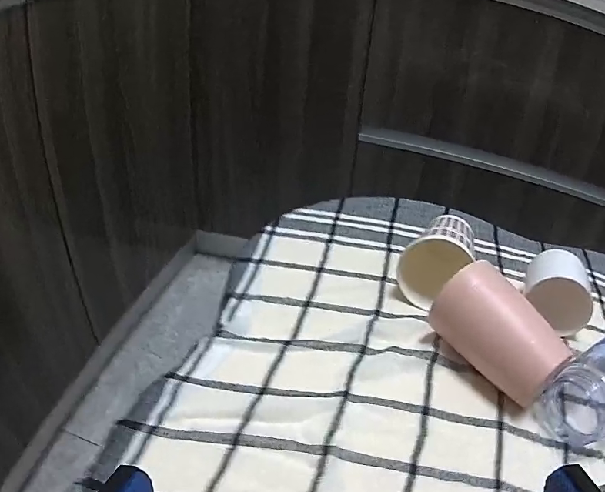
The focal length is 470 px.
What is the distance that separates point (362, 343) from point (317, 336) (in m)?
0.037

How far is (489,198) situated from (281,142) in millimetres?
460

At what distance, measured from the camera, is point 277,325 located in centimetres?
39.3

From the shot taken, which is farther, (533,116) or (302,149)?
(302,149)

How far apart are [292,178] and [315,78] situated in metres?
0.243

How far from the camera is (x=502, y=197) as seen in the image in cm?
92.5

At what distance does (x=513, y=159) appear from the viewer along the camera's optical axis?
0.880 m

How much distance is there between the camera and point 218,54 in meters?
0.953

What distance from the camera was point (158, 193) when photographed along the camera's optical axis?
100.5 cm

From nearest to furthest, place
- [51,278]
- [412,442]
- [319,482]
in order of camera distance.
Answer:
[319,482]
[412,442]
[51,278]

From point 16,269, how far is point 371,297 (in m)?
0.532

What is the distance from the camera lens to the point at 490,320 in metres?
0.330

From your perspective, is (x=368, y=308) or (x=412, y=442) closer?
(x=412, y=442)

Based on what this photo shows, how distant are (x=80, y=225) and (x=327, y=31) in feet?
1.896

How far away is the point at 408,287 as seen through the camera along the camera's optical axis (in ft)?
1.376

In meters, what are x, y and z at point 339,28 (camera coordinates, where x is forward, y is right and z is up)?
(0.852, 0.062, 0.428)

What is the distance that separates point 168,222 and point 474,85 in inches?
28.59

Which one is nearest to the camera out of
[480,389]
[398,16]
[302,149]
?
[480,389]

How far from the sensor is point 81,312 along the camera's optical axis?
0.807 m

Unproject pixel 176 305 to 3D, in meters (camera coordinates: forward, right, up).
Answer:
(1.122, -0.308, -0.137)

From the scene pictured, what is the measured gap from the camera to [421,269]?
40.8cm

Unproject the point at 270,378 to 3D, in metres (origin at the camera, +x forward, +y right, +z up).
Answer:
(0.344, -0.025, -0.098)
